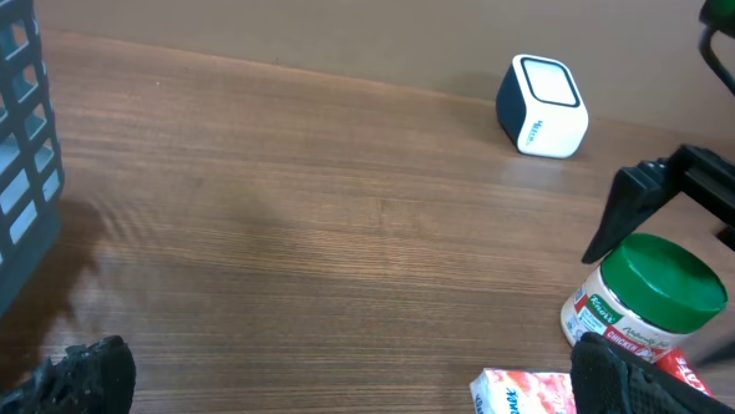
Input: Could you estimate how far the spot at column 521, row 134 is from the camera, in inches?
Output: 20.1 inches
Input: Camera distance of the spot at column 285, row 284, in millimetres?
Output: 294 millimetres
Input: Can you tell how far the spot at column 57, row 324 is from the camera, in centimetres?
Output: 23.7 centimetres
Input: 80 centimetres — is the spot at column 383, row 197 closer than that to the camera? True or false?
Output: true
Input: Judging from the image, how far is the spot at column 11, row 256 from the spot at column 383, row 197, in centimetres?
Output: 27.9 centimetres
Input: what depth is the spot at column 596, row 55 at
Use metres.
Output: 0.607 metres
